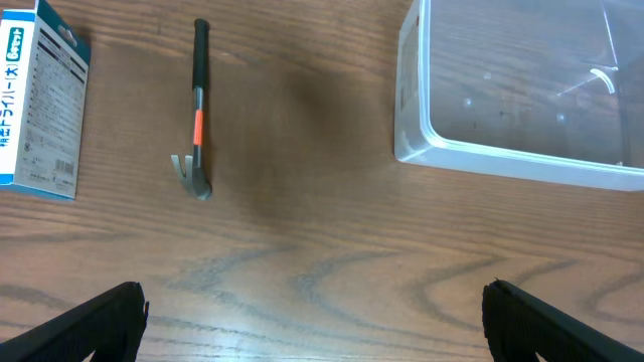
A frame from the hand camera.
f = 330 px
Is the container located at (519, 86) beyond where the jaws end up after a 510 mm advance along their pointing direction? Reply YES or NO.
NO
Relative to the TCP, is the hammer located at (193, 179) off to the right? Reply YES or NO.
NO
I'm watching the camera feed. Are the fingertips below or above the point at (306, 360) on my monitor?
above
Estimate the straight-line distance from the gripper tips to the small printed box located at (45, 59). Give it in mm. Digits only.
296
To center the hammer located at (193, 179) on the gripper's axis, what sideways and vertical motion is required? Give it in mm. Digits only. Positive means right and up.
-115, -53
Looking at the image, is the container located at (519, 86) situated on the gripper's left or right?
right
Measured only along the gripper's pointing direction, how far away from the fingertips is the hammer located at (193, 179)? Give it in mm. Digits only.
188
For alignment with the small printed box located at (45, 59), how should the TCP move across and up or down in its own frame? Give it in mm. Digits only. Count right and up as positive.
-217, 47
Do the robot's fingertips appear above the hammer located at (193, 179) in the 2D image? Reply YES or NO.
NO
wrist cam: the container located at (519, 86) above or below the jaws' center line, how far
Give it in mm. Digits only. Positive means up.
4
